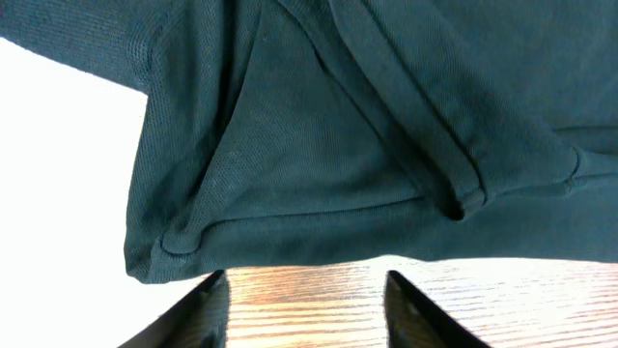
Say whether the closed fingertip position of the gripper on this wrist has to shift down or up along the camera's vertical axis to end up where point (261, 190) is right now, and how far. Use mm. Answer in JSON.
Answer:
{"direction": "up", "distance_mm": 27}

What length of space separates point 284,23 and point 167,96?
53 millimetres

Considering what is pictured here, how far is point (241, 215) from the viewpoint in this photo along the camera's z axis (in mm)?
139

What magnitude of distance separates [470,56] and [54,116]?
0.567ft

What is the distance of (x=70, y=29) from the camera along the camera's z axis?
0.329ft

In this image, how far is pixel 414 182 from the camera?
0.157 metres

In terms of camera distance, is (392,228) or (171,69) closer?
(171,69)

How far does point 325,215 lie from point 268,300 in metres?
0.055

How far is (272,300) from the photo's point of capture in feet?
0.533

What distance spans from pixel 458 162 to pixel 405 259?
0.203ft

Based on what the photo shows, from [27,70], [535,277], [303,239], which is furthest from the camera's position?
[535,277]

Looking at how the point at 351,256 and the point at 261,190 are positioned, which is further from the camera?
the point at 351,256

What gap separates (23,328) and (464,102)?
219 millimetres

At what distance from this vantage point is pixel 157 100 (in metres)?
0.109

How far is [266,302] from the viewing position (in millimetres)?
161

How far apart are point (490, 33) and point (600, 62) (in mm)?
75

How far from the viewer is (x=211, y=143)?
0.417ft

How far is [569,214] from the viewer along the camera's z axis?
0.630 ft

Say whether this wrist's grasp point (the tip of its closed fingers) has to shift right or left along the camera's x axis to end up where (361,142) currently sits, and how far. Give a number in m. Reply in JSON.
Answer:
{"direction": "right", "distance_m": 0.025}

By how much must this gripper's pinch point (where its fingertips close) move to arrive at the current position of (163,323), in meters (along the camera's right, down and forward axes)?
(-0.028, -0.004, -0.033)

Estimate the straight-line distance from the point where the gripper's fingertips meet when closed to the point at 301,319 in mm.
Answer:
89

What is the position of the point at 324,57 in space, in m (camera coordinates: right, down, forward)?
(0.006, -0.048, 0.129)

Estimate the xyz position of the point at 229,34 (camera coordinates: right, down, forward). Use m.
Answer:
(-0.030, -0.052, 0.117)

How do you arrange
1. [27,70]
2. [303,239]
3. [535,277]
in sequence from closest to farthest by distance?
[27,70] → [303,239] → [535,277]

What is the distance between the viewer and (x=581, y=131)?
181 mm

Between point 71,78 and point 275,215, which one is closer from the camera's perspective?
point 71,78

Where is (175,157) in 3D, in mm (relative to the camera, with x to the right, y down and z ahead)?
(-51, -7, 120)
